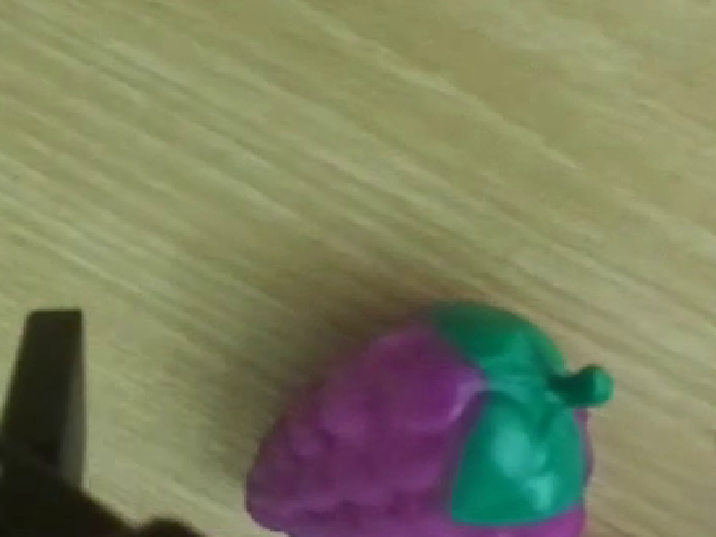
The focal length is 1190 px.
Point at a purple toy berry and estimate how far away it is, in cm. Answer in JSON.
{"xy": [425, 461], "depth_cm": 20.4}
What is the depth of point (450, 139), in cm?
22.8
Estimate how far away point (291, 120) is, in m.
0.236
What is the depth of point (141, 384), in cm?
26.6
